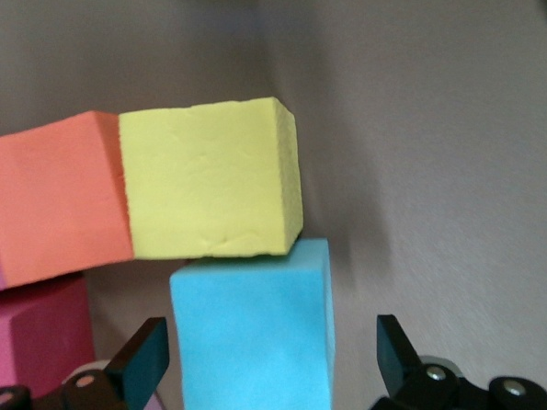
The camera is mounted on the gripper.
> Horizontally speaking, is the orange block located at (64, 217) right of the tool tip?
no
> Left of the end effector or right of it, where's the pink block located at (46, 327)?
left
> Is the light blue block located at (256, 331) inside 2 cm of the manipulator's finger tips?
no
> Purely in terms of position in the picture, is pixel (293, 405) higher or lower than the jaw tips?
lower
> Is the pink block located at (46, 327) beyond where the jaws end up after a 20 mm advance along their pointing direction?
no
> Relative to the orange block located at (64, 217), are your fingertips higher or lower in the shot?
lower
